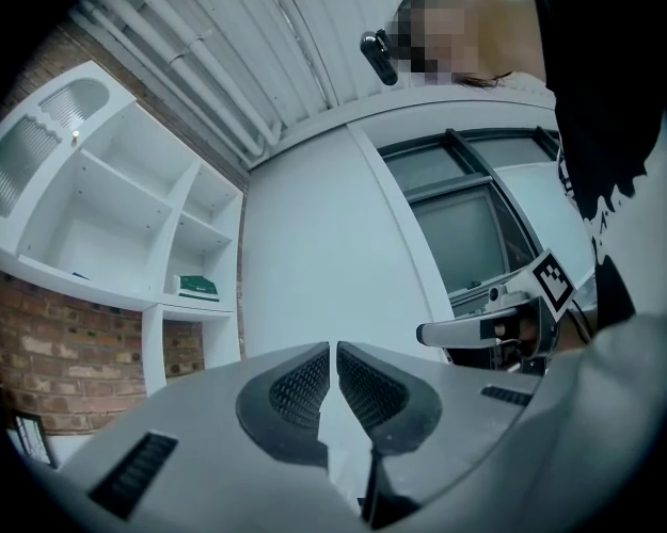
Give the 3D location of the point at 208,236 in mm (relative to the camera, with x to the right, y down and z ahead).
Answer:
(-534, -129, 587)

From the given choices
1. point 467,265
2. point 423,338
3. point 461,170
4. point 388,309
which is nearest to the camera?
point 423,338

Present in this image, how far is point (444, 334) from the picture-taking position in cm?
12.8

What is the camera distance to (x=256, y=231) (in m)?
1.119

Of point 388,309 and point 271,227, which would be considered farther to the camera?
point 271,227

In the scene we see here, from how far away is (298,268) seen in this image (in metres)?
0.903

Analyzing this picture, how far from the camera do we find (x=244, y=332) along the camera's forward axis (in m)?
0.912

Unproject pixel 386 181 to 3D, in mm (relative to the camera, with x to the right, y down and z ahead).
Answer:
(313, -501, 857)

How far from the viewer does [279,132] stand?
1134 mm

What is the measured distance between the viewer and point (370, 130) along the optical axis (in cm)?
115.5

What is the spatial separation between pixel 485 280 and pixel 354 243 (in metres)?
1.006

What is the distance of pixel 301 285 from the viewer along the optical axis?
0.867 meters

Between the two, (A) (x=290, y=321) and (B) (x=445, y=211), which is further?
(B) (x=445, y=211)

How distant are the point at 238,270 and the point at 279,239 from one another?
36.6 cm

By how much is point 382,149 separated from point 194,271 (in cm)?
177.5

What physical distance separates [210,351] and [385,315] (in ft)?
2.568

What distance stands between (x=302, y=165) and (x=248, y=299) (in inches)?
43.17

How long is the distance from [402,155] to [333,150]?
74.7 centimetres

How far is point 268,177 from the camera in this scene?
1.292 meters

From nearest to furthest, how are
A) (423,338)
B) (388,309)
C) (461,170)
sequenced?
(423,338), (388,309), (461,170)

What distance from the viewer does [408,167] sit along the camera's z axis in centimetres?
128.0

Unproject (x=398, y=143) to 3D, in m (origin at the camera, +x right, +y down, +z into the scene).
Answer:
(0.634, -1.213, 1.285)
